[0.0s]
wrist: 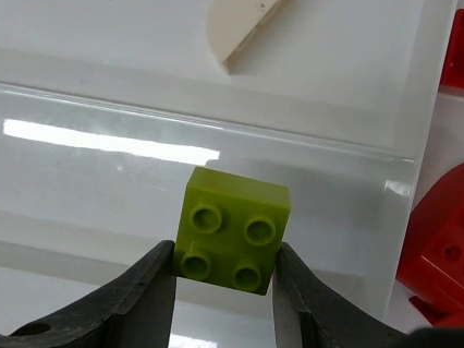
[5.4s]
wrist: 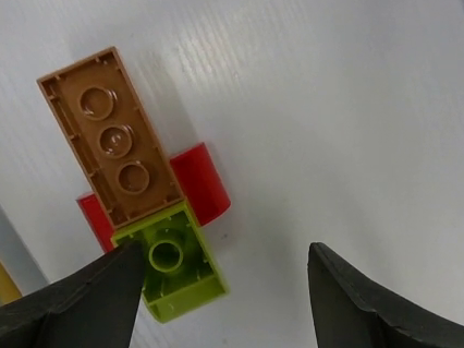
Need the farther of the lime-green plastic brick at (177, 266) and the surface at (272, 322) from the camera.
The surface at (272, 322).
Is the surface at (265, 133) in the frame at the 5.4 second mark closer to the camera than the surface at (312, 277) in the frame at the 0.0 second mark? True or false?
False.
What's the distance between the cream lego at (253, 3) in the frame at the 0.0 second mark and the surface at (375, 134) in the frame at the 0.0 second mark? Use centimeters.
Roughly 8.3 cm.
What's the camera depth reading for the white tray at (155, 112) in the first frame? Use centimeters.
Roughly 21.0 cm.
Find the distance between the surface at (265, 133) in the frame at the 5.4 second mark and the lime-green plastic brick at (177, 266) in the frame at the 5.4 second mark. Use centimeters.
Roughly 7.5 cm.
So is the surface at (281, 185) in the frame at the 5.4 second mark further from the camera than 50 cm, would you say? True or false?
False.
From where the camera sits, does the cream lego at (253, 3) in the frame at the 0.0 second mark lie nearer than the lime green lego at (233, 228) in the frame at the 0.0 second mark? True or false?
False.
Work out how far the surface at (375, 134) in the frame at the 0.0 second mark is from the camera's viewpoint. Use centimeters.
Roughly 20.3 cm.
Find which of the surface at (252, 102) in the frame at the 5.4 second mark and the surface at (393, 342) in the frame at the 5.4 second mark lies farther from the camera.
The surface at (252, 102) in the frame at the 5.4 second mark.
